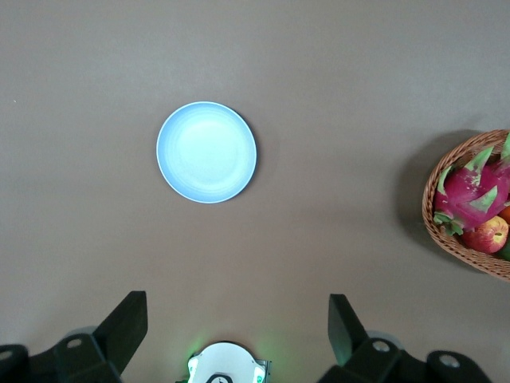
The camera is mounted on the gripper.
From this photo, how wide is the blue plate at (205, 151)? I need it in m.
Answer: 0.198
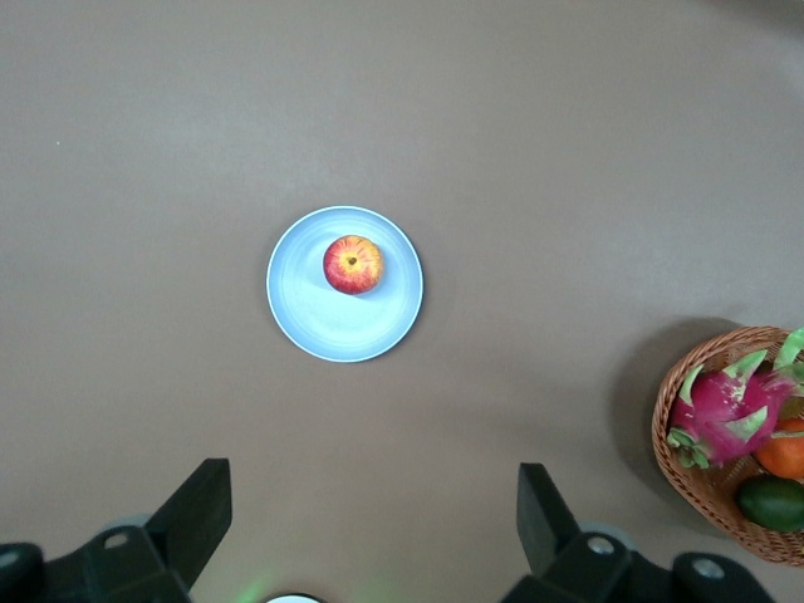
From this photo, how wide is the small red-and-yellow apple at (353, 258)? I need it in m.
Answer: 0.070
